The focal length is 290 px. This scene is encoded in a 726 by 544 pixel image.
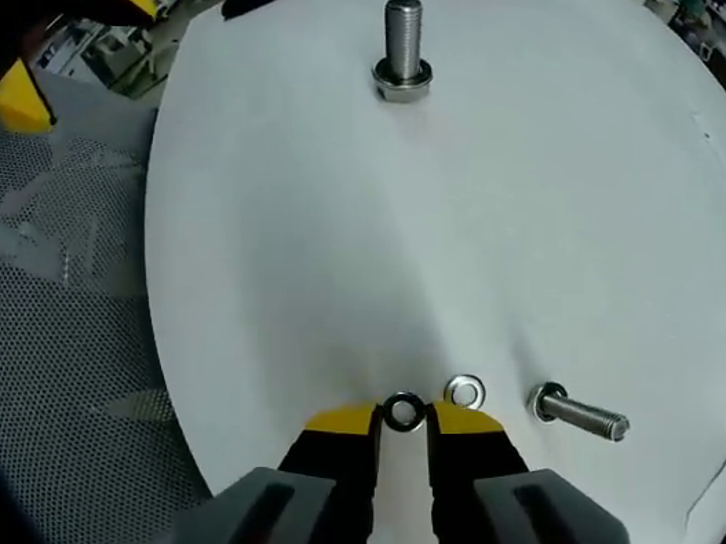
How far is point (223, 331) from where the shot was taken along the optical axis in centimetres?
14.1

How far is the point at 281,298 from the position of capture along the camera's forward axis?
0.141m

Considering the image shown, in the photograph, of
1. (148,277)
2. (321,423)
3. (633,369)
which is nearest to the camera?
(321,423)

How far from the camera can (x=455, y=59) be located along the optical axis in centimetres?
17.0

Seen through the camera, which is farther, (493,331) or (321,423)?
(493,331)

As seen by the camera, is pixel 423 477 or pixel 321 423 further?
pixel 423 477

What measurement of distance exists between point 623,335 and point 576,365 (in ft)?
0.132

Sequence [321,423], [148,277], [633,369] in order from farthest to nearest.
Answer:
[148,277], [633,369], [321,423]

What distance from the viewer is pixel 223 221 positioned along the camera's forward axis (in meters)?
0.155

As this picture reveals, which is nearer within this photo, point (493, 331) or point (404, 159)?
point (493, 331)

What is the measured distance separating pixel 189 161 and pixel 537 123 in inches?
9.52

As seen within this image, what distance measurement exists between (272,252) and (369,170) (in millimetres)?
68

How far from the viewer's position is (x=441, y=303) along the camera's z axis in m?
0.132

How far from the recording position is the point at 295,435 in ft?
0.410

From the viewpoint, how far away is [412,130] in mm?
156

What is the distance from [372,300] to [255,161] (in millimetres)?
112

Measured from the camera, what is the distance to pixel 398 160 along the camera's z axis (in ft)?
0.497

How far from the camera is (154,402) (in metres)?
0.135

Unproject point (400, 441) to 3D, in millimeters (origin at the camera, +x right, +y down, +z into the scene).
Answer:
(16, 80, 119)

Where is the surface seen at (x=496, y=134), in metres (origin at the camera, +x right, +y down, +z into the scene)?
(0.079, -0.085, 0.150)

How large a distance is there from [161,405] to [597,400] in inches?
10.04

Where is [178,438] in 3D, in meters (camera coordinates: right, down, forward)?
(-0.116, 0.099, 0.130)

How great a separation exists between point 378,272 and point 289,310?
4.7 centimetres
